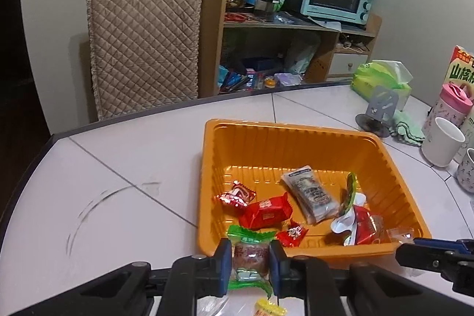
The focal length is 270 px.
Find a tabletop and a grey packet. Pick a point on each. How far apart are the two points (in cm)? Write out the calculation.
Tabletop: pixel (119, 181), depth: about 36.5 cm
Grey packet: pixel (308, 193), depth: about 36.6 cm
Offset across the image: about 26.9 cm
Depth offset = 36.6 - 36.5 = 0.1 cm
Straight-line distance = sqrt(offset across the image^2 + depth offset^2) = sqrt(26.9^2 + 0.1^2) = 26.9 cm
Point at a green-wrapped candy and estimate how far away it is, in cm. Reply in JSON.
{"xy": [250, 259], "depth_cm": 14.1}
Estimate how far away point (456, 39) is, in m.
0.863
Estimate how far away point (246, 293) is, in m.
0.282
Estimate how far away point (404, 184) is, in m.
0.345
